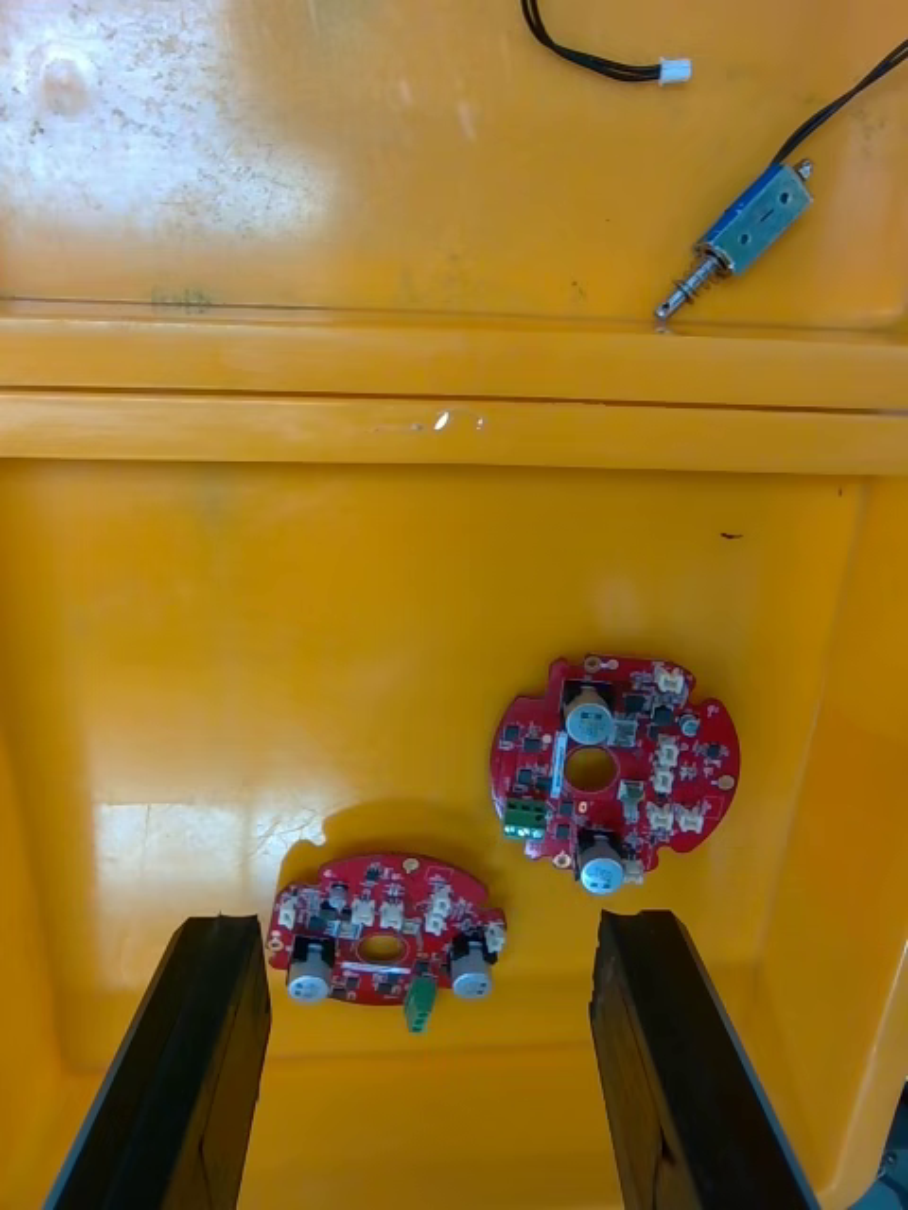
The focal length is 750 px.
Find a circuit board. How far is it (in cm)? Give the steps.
Pixel: (661, 766)
Endpoints: (500, 726), (730, 803)
Size in the image = sqrt((730 - 500)**2 + (803 - 726)**2) = 243 px
Actual size ~ 9.1 cm
Depth = focal length * actual size / size in the image = 750 * 9.1 / 243 = 28.1 cm
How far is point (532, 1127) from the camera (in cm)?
30.8
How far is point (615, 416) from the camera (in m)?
0.18
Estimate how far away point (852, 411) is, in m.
0.18
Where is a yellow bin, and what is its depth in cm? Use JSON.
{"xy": [307, 405], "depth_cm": 17.1}
